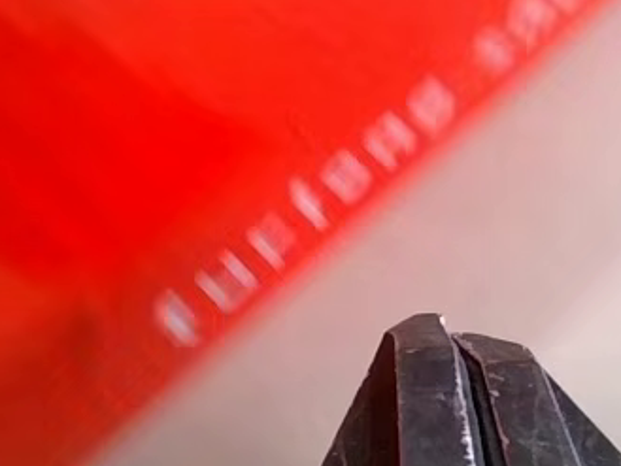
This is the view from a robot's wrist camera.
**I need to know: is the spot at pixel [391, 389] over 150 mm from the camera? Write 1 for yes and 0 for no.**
0

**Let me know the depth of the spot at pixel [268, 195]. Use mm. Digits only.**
125

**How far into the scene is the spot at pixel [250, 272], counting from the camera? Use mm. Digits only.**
134

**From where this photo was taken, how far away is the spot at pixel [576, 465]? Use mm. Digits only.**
64

